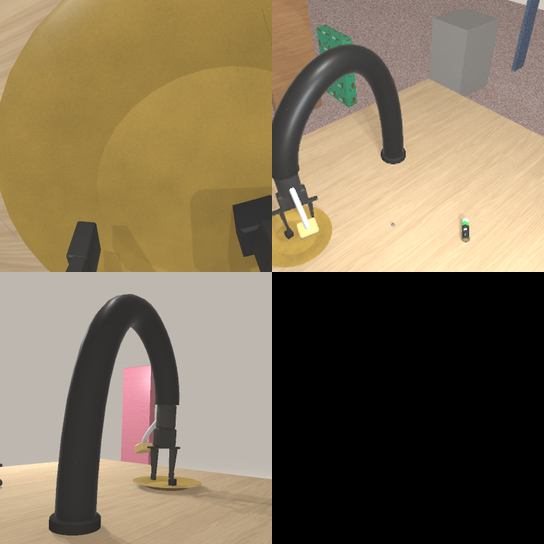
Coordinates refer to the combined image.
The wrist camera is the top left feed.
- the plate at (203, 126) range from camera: 10cm.
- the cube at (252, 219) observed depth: 10cm.
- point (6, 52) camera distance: 10cm.
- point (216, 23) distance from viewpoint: 8cm.
